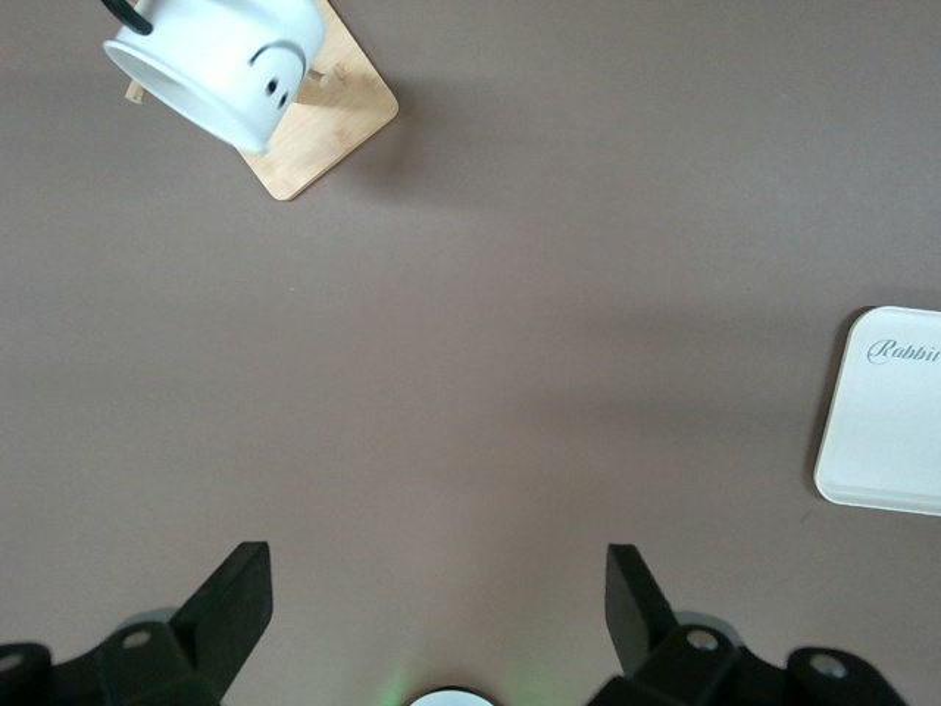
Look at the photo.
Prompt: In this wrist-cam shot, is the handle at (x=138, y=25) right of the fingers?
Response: no

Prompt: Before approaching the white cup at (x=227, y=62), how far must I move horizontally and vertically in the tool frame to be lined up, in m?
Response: left by 0.120 metres, up by 0.205 metres

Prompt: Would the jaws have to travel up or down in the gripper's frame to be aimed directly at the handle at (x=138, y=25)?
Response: up

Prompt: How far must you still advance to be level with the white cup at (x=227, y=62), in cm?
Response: 15.0 centimetres

